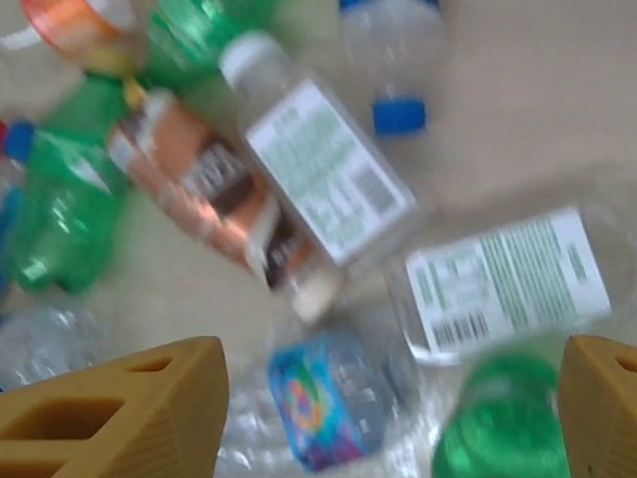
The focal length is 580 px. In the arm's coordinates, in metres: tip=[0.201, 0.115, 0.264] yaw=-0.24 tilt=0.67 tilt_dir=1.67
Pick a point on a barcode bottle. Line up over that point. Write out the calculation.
Barcode bottle: at (503, 281)
Going straight down, the gripper lands at: (502, 283)
Offset right in the picture ≈ 0.000 m
Offset up in the picture ≈ 0.000 m
Picture right, in the arm's axes = (cos(yaw), sin(yaw)) = (cos(-0.24), sin(-0.24)) = (0.971, -0.238)
Picture up, in the arm's axes = (-sin(yaw), cos(yaw)) = (0.238, 0.971)
Move = offset right · picture right + offset up · picture up = 0.000 · (0.971, -0.238) + 0.000 · (0.238, 0.971) = (0.000, 0.000) m
Goal = tip + move = (0.201, 0.115) + (0.000, 0.000) = (0.201, 0.115) m
Length of the move = √(0.000² + 0.000²) = 0.000 m
Lined up to begin with (within 0.02 m)? 0.000 < 0.02, so yes
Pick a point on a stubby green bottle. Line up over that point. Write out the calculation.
Stubby green bottle: at (503, 455)
Going straight down, the gripper lands at: (502, 283)
Offset right in the picture ≈ 0.005 m
Offset up in the picture ≈ -0.058 m
Picture right, in the arm's axes = (cos(yaw), sin(yaw)) = (cos(-0.24), sin(-0.24)) = (0.971, -0.238)
Picture up, in the arm's axes = (-sin(yaw), cos(yaw)) = (0.238, 0.971)
Move = offset right · picture right + offset up · picture up = 0.005 · (0.971, -0.238) + (-0.058) · (0.238, 0.971) = (-0.009, -0.058) m
Goal = tip + move = (0.201, 0.115) + (-0.009, -0.058) = (0.192, 0.057) m
Length of the move = √((-0.009)² + (-0.058)²) = 0.059 m
Lined up to begin with (within 0.02 m)? 0.059 ≥ 0.02, so no
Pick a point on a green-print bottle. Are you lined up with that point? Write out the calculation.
Green-print bottle: at (327, 165)
Going straight down, the gripper lands at: (502, 283)
Offset right in the picture ≈ -0.096 m
Offset up in the picture ≈ 0.063 m
Picture right, in the arm's axes = (cos(yaw), sin(yaw)) = (cos(-0.24), sin(-0.24)) = (0.971, -0.238)
Picture up, in the arm's axes = (-sin(yaw), cos(yaw)) = (0.238, 0.971)
Move = offset right · picture right + offset up · picture up = -0.096 · (0.971, -0.238) + 0.063 · (0.238, 0.971) = (-0.078, 0.084) m
Goal = tip + move = (0.201, 0.115) + (-0.078, 0.084) = (0.123, 0.199) m
Length of the move = √((-0.078)² + 0.084²) = 0.115 m
Lined up (within 0.02 m)? 0.115 ≥ 0.02, so no
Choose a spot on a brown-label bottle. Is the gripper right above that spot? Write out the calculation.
Brown-label bottle: at (201, 181)
Going straight down, the gripper lands at: (502, 283)
Offset right in the picture ≈ -0.167 m
Offset up in the picture ≈ 0.054 m
Picture right, in the arm's axes = (cos(yaw), sin(yaw)) = (cos(-0.24), sin(-0.24)) = (0.971, -0.238)
Picture up, in the arm's axes = (-sin(yaw), cos(yaw)) = (0.238, 0.971)
Move = offset right · picture right + offset up · picture up = -0.167 · (0.971, -0.238) + 0.054 · (0.238, 0.971) = (-0.149, 0.092) m
Goal = tip + move = (0.201, 0.115) + (-0.149, 0.092) = (0.052, 0.207) m
Length of the move = √((-0.149)² + 0.092²) = 0.175 m
Lined up (within 0.02 m)? 0.175 ≥ 0.02, so no
